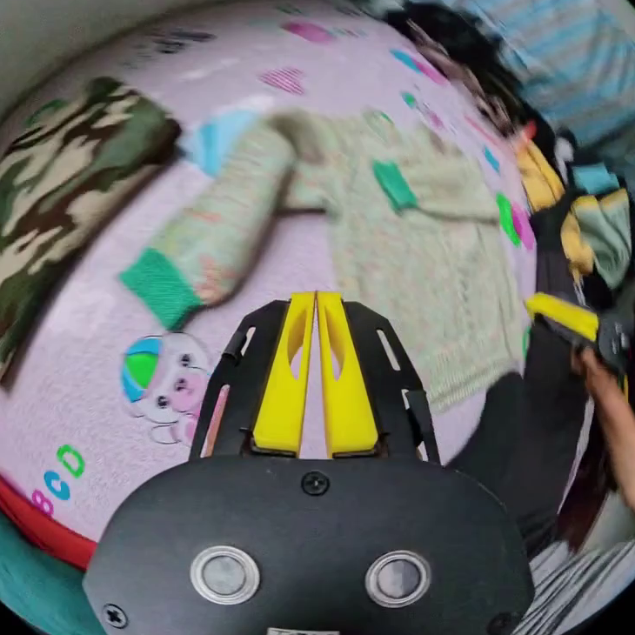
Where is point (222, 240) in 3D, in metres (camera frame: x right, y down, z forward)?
(-0.098, -0.078, 0.232)

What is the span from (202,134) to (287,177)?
14.2 centimetres

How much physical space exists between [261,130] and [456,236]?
1.125ft

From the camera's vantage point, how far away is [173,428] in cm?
21.9

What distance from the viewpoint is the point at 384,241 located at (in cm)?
31.5

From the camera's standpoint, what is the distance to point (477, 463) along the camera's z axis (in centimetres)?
30.4

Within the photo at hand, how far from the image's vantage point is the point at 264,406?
7.2 cm

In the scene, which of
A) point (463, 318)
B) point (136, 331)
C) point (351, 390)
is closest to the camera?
point (351, 390)

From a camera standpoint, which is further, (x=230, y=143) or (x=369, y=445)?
(x=230, y=143)

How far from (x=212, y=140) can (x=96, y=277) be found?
22.7cm

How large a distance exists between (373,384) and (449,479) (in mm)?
39

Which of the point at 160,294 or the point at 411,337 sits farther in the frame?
the point at 411,337

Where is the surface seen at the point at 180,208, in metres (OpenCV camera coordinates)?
(-0.159, -0.124, 0.238)

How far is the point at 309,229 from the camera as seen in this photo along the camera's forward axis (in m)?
0.286

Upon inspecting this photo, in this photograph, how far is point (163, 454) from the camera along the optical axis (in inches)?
8.37

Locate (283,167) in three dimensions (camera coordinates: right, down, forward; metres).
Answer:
(-0.039, -0.173, 0.248)

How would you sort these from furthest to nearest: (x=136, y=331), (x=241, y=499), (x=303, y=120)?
(x=303, y=120)
(x=136, y=331)
(x=241, y=499)

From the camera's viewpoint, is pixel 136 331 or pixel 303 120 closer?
pixel 136 331

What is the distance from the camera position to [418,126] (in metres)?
0.389

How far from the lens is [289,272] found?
10.78 inches

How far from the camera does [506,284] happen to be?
42.5 centimetres

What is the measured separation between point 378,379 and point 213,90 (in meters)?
0.453

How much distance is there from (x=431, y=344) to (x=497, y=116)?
860mm
